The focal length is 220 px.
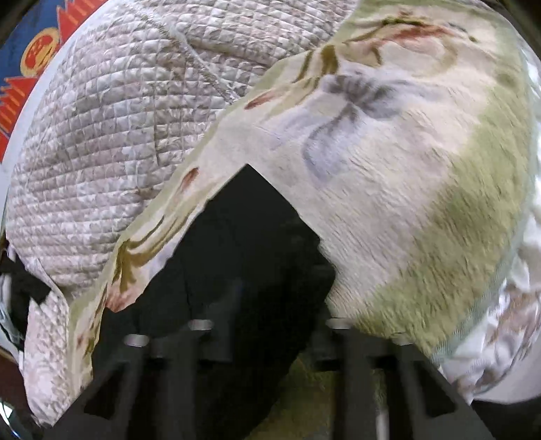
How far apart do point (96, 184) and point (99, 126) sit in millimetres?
147

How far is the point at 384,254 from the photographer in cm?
10.7

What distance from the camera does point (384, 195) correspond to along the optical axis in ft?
0.383

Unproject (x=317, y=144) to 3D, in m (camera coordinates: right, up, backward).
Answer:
(0.042, 0.068, -0.181)

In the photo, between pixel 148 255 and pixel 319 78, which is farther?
pixel 148 255

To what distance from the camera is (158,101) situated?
1.179 feet

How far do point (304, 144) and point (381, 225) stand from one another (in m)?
0.115

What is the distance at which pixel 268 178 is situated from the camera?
21.4cm

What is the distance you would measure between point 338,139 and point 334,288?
4.65 inches

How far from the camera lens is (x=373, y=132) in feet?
0.467

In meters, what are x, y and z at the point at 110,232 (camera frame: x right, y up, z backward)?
(-0.405, -0.028, -0.439)

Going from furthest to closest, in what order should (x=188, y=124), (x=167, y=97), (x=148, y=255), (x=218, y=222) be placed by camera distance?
(x=188, y=124) → (x=167, y=97) → (x=148, y=255) → (x=218, y=222)

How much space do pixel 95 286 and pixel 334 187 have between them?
0.618 m

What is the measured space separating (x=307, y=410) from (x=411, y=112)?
0.677 feet

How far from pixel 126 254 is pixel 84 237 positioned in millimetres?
229

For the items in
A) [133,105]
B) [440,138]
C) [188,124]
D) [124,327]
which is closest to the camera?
[440,138]

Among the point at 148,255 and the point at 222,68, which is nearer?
the point at 148,255

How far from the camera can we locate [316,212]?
0.504 feet

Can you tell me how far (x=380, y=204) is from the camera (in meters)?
0.117

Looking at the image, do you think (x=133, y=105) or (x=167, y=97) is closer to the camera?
(x=133, y=105)

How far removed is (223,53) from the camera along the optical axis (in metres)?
0.365

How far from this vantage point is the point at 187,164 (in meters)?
0.384

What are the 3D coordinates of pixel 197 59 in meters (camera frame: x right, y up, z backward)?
(-0.154, 0.349, -0.352)
